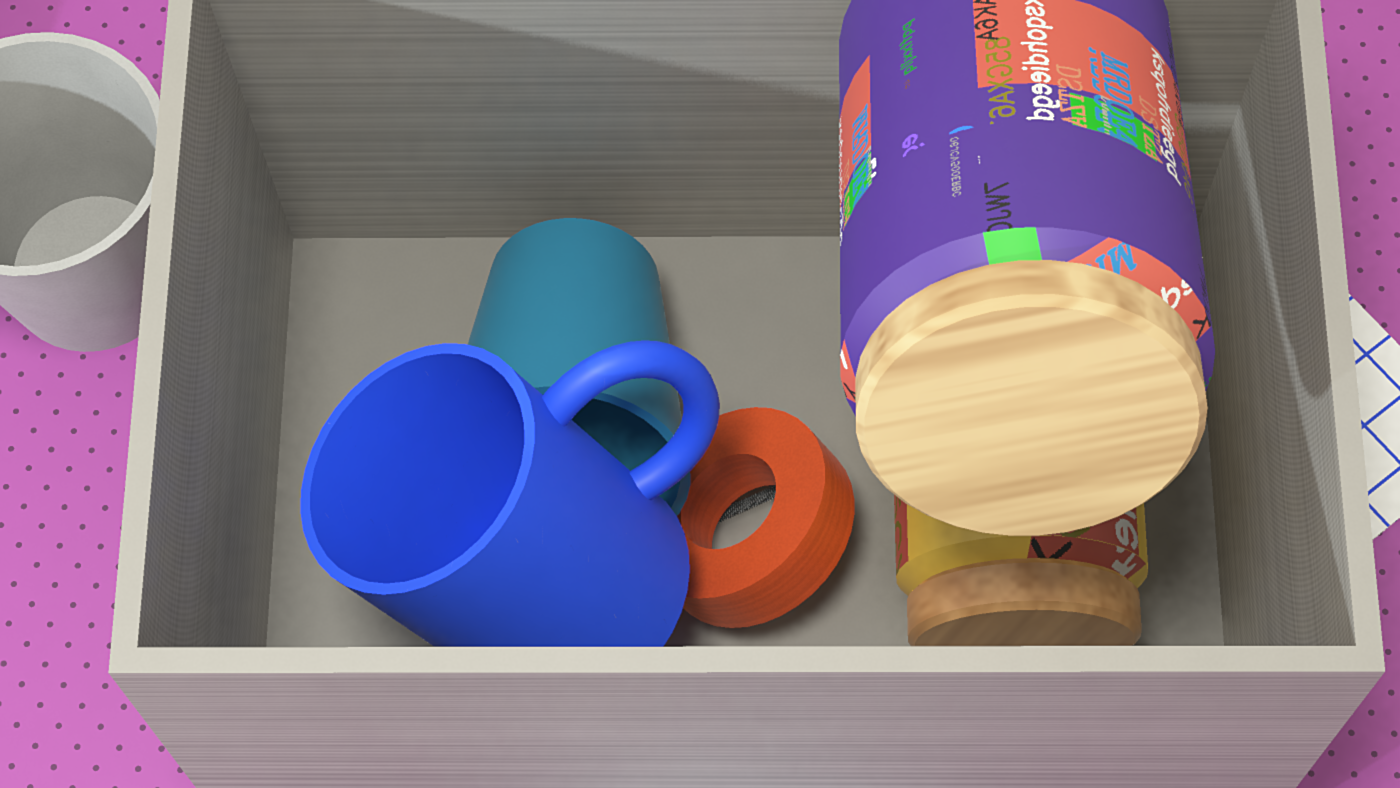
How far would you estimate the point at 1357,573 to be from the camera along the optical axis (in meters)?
0.643

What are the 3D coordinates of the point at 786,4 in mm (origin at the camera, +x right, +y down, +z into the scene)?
(23, -105, 730)

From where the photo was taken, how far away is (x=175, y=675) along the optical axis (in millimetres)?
640

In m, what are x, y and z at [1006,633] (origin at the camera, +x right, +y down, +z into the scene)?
(0.087, 0.068, 0.765)

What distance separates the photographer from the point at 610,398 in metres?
0.752

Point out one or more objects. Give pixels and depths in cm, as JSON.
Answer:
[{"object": "jar", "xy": [1019, 258], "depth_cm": 60.9}, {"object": "mug", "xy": [457, 471], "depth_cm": 76.7}]

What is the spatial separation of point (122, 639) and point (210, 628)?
3.47 inches

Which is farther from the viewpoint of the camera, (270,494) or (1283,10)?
(270,494)

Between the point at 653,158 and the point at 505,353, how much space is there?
0.086 m

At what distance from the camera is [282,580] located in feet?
2.697

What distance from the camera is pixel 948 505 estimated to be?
64.7 centimetres

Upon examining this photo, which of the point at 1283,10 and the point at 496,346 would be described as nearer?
the point at 1283,10

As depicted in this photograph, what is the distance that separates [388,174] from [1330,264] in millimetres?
296

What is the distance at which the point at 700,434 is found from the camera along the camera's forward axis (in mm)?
742

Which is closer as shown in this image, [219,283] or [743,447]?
[219,283]

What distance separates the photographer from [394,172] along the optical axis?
0.823 metres

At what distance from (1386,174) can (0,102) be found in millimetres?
438

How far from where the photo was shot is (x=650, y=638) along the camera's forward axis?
0.747m
